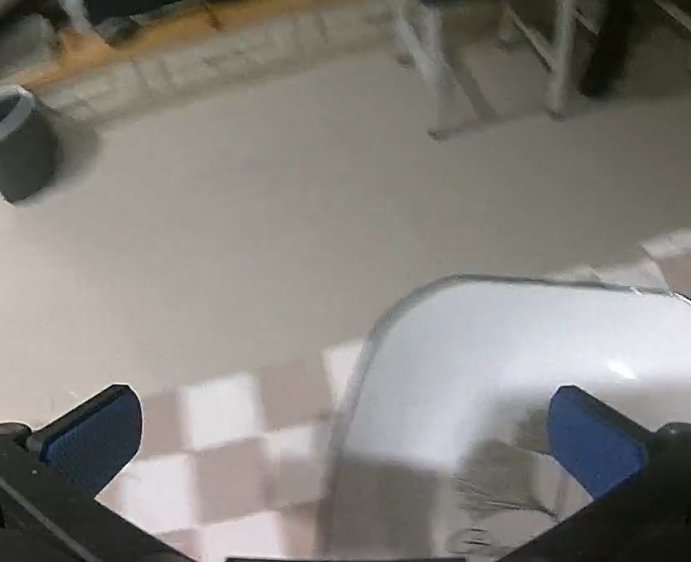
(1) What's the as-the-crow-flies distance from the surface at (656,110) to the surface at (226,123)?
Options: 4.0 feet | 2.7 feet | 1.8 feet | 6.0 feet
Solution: 4.0 feet
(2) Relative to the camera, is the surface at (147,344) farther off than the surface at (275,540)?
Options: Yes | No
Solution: Yes
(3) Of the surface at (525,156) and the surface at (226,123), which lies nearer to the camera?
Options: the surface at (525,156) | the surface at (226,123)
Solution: the surface at (525,156)
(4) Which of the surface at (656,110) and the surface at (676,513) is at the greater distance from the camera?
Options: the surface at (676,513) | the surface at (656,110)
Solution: the surface at (656,110)
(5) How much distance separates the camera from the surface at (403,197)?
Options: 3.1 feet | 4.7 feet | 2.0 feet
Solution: 4.7 feet
